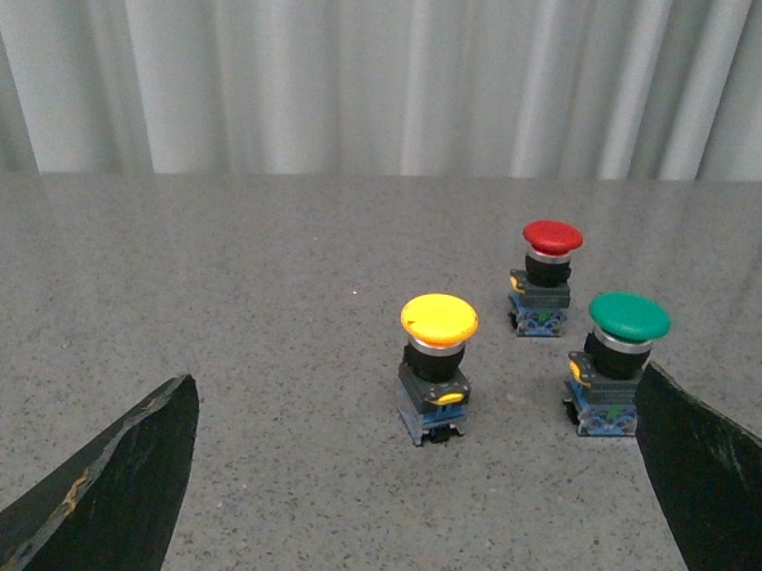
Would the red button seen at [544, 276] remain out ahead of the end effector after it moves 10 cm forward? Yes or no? yes
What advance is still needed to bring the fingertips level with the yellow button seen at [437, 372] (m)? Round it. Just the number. 0.13
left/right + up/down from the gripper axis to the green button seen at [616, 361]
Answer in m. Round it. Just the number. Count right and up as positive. 0.12, -0.10
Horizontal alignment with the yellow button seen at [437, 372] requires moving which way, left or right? right
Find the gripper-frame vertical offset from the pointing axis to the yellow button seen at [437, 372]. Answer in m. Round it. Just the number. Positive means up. -0.10
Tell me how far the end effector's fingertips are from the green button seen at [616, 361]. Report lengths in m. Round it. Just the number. 0.21
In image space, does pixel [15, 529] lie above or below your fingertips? below
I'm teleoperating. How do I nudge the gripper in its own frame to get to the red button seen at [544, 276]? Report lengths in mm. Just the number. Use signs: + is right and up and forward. 116, -108, 228
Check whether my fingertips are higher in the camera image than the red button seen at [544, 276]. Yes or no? no
